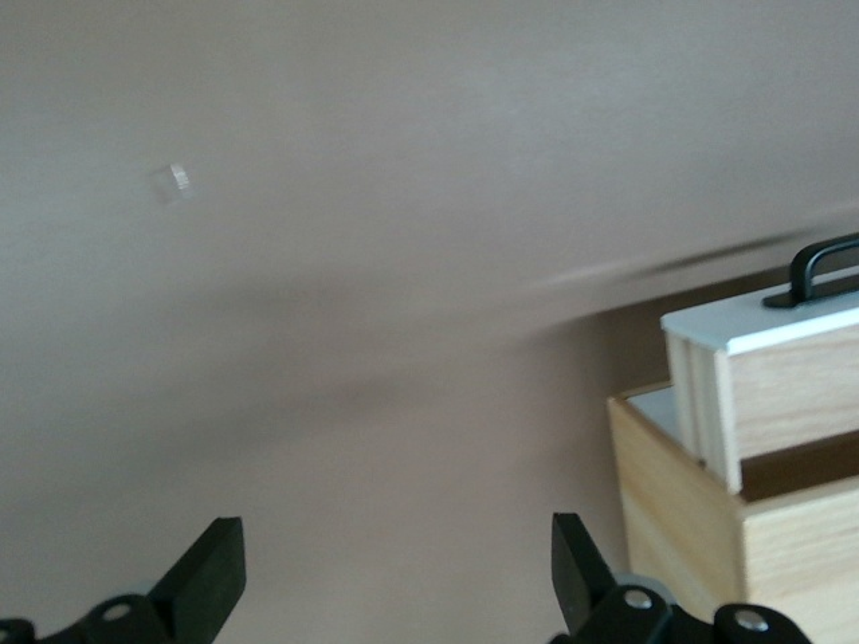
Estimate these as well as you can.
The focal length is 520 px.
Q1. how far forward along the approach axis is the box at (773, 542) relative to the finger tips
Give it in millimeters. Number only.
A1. 150

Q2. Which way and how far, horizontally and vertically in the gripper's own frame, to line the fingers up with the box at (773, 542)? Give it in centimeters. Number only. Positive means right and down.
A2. (22.2, 8.5)

